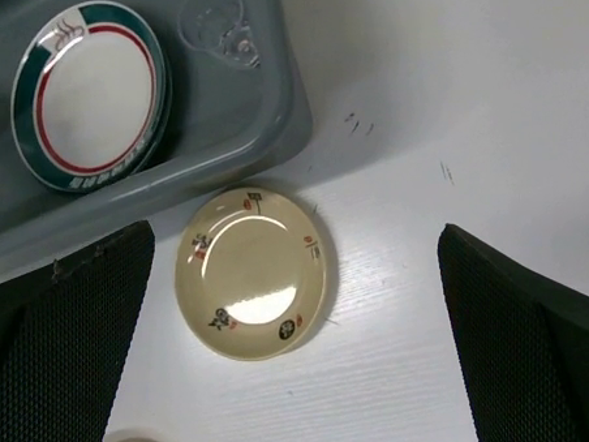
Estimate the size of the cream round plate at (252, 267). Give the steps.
True size ≈ 15.0 cm
Edge pixels: (251, 188), (251, 359)
Apparent size = 359 - 188 = 171 px
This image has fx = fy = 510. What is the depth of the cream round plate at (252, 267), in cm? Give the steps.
Depth = focal length · true size / apparent size = 510 · 15.0 / 171 = 44.7 cm
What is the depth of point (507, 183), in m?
0.409
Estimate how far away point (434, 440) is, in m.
0.396
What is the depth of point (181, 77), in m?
0.523
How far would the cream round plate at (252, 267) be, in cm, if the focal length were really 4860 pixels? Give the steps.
Depth = focal length · true size / apparent size = 4860 · 15.0 / 171 = 426.3 cm
